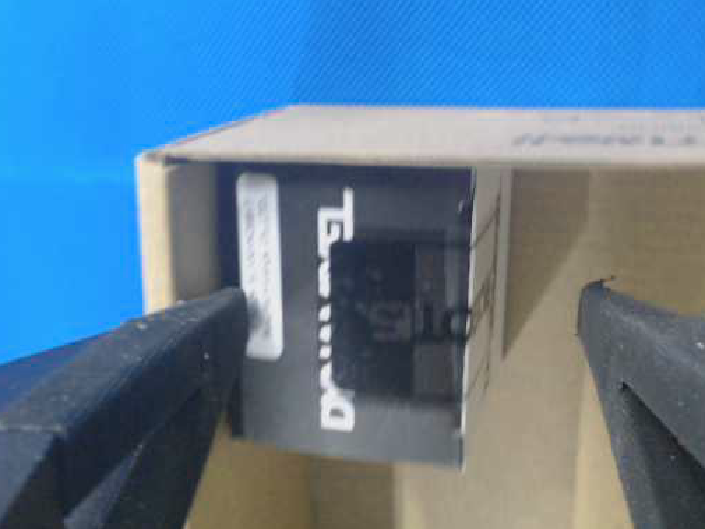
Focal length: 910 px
Question: Could you tell me how far apart the cardboard box at pixel column 543, row 416 and the black box at pixel column 355, row 363 really are (metres)? Reply in plain English.
Answer: It comes to 0.073 meters.

Question: Point column 444, row 3 and point column 145, row 102: distance (metres)? Reply in plain English.
Answer: Roughly 0.080 meters in a straight line.

Question: camera to the black box at pixel column 355, row 363 distance pls
(Unit: metres) Reply in plain English.
Answer: Its depth is about 0.177 meters.

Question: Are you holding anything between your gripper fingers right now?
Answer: No, the fingers are open and don't appear to be gripping anything.

Question: Work out how far the cardboard box at pixel column 543, row 416 is from the camera's viewpoint. (Unit: metres) Reply in plain English.
Answer: About 0.228 meters from the camera.

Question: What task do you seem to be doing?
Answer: I seem to be reaching into an open cardboard container to pick up an item, or I have just placed one there.

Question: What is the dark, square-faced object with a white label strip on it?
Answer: It looks like a small black product box with white lettering.

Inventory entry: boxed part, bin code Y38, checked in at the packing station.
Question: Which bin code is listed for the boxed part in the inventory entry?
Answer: The bin code listed for the boxed part is Y38.

